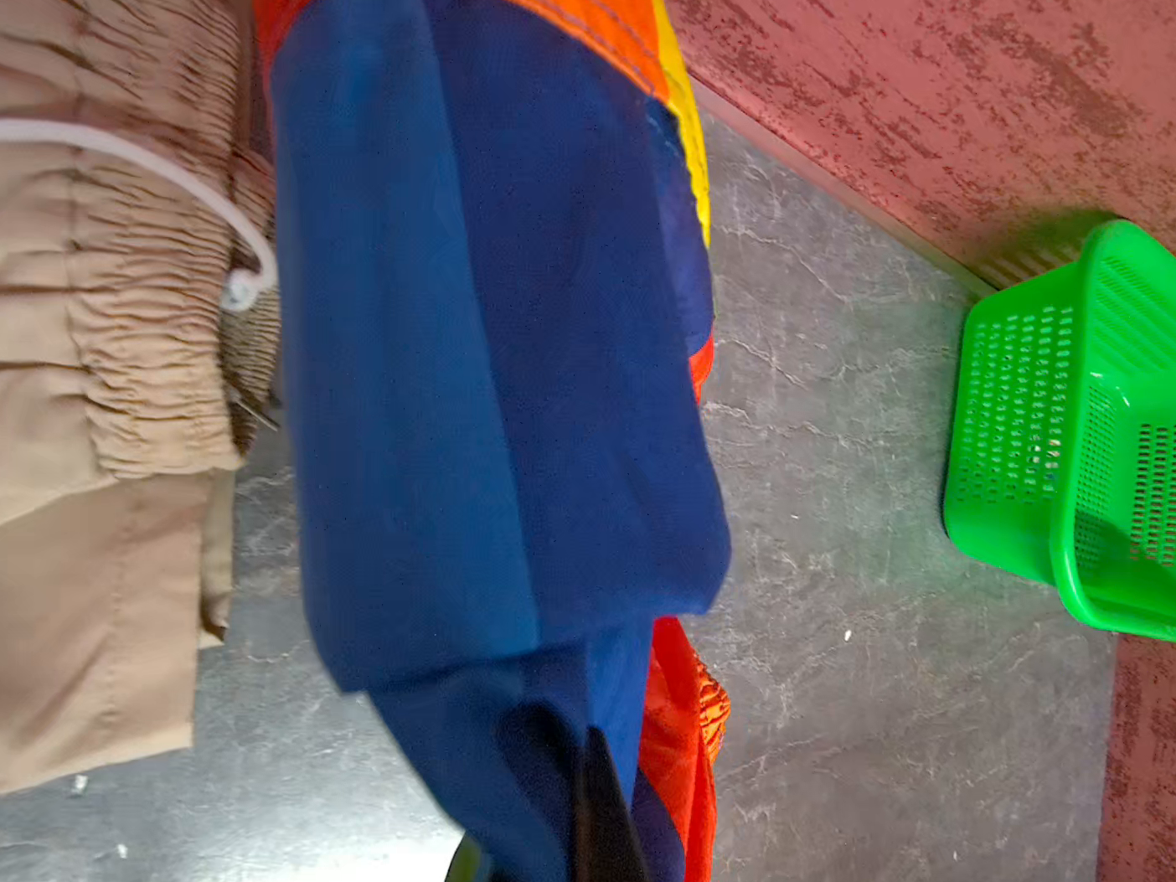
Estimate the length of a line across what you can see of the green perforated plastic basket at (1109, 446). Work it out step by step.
Physical span ≈ 25.9 cm
Edge pixels: (1092, 625), (1139, 228)
Span in the image = √((1139 − 1092)² + (625 − 228)²) = 400 px
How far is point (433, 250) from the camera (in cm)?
8.4
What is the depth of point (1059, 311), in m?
0.39
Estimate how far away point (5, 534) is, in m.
0.19
